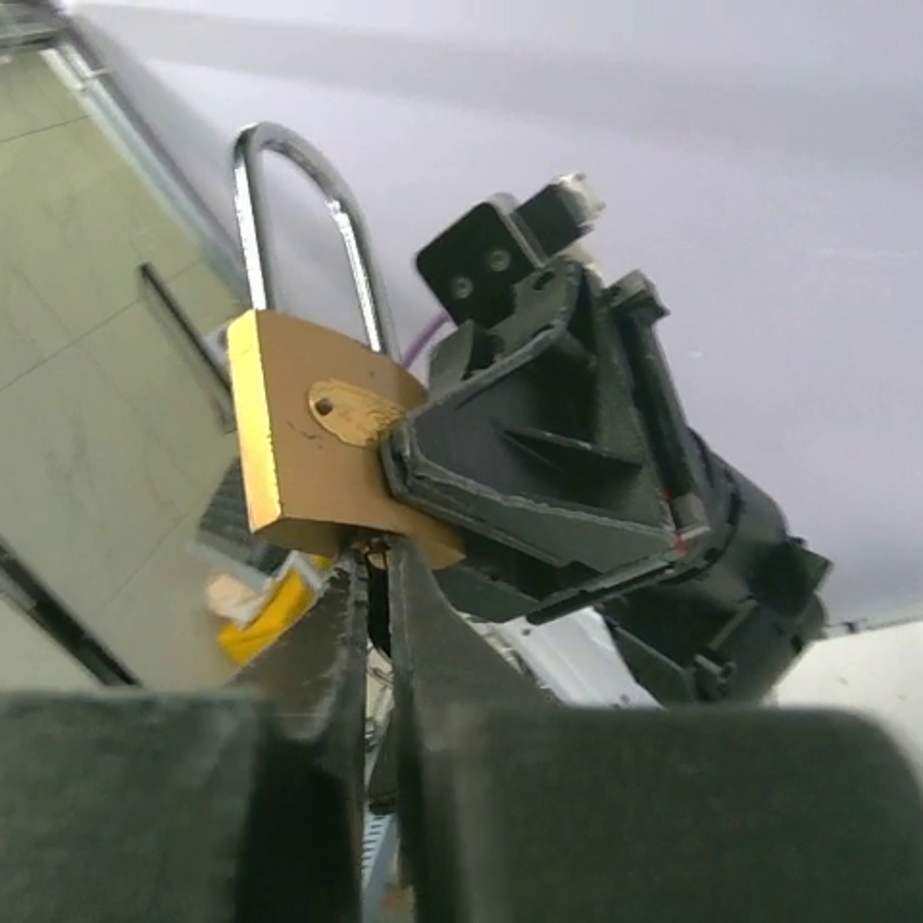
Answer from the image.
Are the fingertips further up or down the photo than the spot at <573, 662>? In the photo, the fingertips appear further up.
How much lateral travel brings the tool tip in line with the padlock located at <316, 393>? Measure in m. From here, 0.013 meters to the left.
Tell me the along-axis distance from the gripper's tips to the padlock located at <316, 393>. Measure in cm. Approx. 2.3 centimeters.
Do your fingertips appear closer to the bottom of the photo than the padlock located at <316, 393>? Yes.
